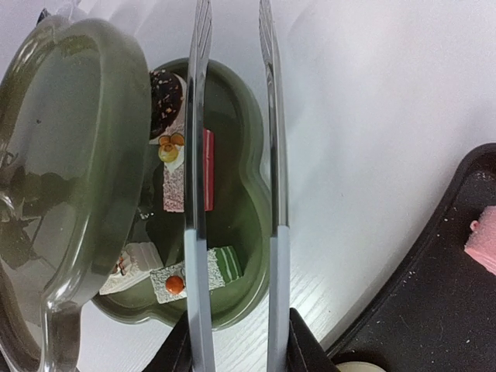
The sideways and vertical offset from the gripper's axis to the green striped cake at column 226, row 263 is 1 centimetre to the left and 4 centimetres down.
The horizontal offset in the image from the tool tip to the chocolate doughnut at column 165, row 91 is 6 centimetres to the left.
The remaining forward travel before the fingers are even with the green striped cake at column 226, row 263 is 8 centimetres.
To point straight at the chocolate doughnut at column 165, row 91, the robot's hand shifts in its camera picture up.
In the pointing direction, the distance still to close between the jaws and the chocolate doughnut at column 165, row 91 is 16 centimetres.
